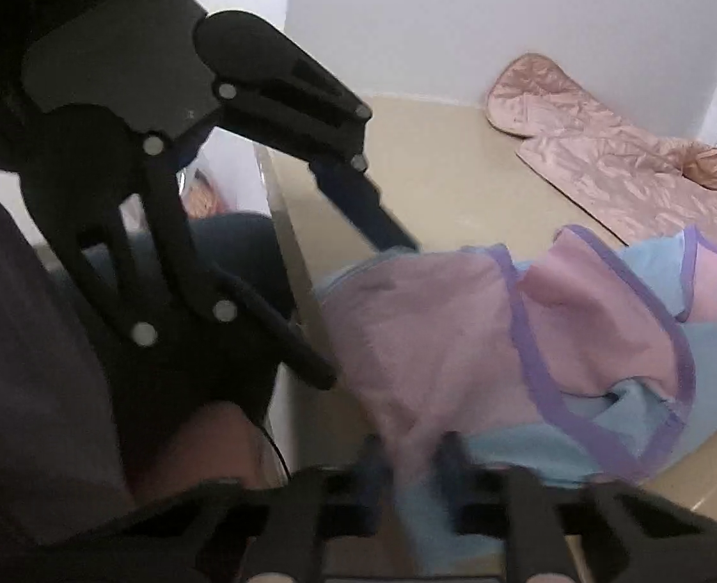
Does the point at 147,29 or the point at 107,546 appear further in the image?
the point at 147,29

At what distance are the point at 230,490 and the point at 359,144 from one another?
0.474ft

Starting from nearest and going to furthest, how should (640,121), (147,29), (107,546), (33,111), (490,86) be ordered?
(107,546), (33,111), (147,29), (490,86), (640,121)

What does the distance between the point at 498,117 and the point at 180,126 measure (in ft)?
1.805

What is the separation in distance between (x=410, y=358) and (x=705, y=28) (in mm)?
998

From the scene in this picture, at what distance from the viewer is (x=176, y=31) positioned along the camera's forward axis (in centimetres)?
15.3

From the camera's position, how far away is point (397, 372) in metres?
0.156

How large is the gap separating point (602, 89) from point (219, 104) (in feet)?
2.564

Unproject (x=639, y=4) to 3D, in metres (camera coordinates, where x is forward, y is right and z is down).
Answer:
(0.612, 0.464, -0.518)

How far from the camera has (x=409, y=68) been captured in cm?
61.5

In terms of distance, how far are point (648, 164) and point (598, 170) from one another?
145 millimetres

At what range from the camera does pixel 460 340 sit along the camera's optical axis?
166 mm

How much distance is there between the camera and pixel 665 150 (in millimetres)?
561

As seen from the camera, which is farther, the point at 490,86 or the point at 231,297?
the point at 490,86

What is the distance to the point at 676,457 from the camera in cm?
17.3

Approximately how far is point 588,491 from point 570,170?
44.1 centimetres

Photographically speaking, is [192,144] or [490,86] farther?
[490,86]

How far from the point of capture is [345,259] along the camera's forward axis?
27.8 cm

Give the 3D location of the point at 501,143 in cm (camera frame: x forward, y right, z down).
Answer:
(52.3, 16.3, -17.7)

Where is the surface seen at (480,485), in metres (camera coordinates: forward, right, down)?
(0.092, 0.025, 0.041)

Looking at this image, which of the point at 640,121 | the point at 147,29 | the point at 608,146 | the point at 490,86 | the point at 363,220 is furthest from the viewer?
the point at 640,121

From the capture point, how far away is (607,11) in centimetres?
61.2

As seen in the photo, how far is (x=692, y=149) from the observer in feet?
1.873
